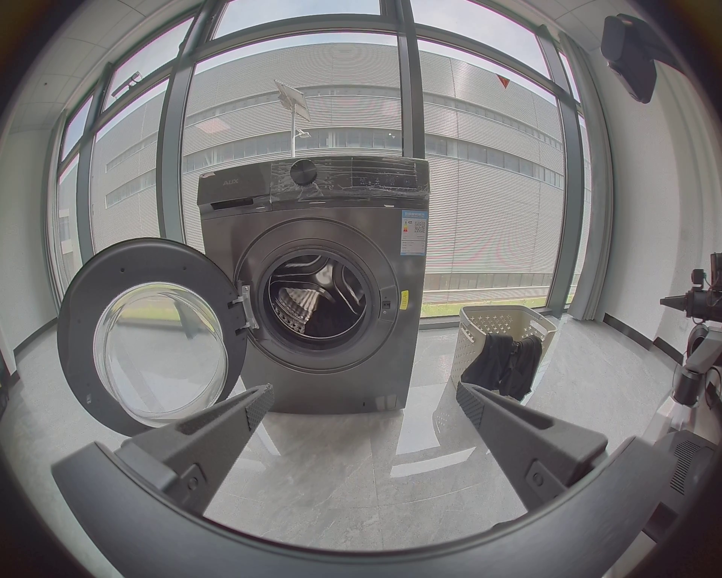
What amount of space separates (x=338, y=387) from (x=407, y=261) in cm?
45.9

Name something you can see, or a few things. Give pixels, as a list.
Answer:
- machine (323, 278)

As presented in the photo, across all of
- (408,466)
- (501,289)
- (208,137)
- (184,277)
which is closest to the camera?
(184,277)

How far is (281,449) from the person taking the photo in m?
0.52

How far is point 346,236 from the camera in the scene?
461 mm

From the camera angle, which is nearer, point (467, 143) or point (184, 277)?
point (184, 277)

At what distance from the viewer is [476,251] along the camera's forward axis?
116.4cm

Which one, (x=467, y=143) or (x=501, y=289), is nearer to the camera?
(x=467, y=143)

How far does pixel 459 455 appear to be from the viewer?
482 millimetres

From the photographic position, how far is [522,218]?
43.38 inches

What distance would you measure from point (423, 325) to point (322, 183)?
1.10m

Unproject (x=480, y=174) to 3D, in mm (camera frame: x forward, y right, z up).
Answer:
(990, 744, 708)

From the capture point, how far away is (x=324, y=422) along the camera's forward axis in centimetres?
64.1

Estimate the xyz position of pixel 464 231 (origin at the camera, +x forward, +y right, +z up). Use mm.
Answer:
(1114, 658, 359)

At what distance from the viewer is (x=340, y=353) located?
57.1cm

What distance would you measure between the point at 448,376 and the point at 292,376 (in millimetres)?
715

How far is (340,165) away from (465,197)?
97.4 centimetres

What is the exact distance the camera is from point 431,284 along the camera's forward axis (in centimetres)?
122.3
